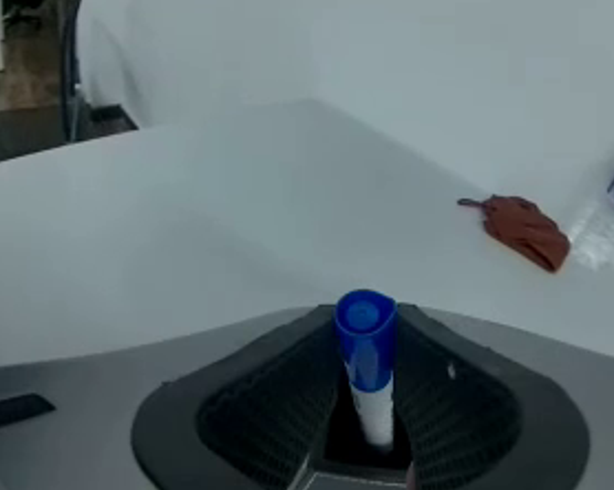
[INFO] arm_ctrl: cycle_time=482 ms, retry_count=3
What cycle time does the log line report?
The log line reports a cycle time of 482 ms.

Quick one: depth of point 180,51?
1073 millimetres.

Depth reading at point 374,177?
513 millimetres.

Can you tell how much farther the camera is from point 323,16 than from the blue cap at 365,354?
474 millimetres.

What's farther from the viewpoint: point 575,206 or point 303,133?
Point 303,133.

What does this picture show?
A gripper holds a white marker-like object with a blue cap above a white surface, with a crumpled reddish-brown cloth-like item lying to the right.

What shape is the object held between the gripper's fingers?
It is a slim cylinder.

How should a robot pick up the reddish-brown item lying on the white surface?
Pinch a raised fold gently

